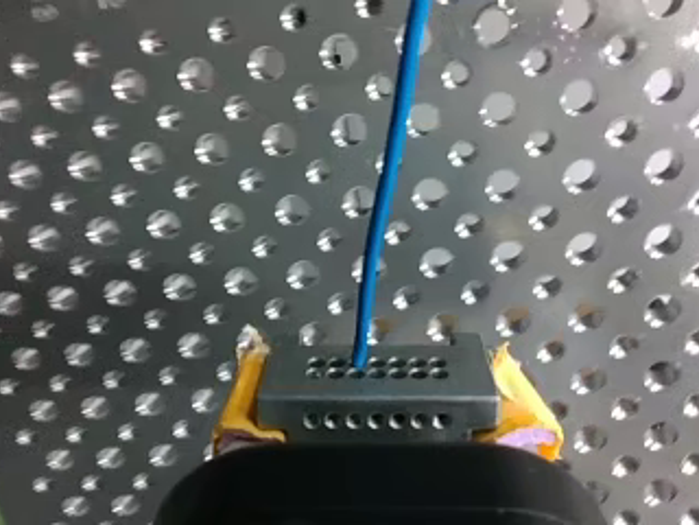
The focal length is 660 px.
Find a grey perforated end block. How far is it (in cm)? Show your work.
Location: (422, 394)
Endpoints: (261, 388), (494, 388)
Span in pixels = 494 - 261 = 233 px
True span ≈ 3.9 cm
Depth = focal length * true span / span in pixels = 660 * 3.9 / 233 = 11.0 cm
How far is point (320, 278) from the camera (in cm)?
19.6
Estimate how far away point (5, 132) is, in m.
0.195
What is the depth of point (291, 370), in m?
0.115
